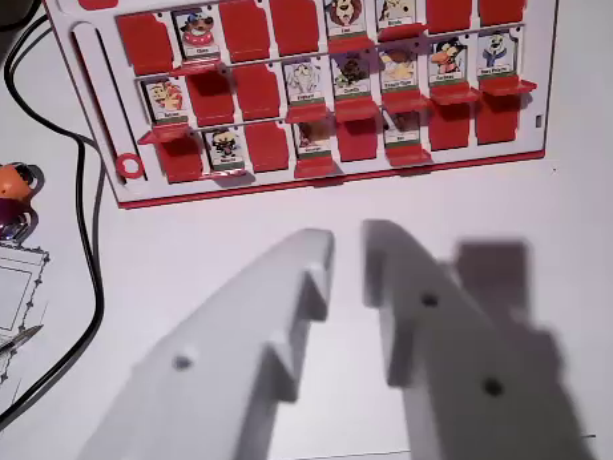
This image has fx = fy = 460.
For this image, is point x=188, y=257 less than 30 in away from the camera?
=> Yes.
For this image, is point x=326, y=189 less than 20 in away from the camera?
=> Yes.
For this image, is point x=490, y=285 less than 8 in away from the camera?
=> No.
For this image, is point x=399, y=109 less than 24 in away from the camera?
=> Yes.
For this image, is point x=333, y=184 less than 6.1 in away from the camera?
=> No.
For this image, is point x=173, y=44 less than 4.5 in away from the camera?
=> No.
